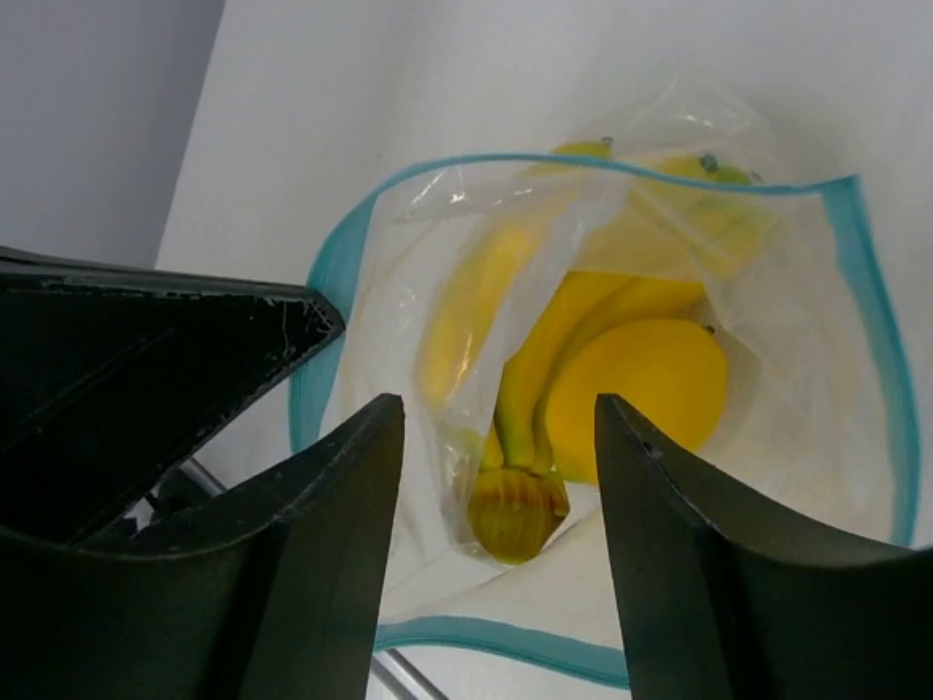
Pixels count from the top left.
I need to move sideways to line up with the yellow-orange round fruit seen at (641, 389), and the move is 6 cm right.
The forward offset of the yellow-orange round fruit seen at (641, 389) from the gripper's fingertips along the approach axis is 7 cm.
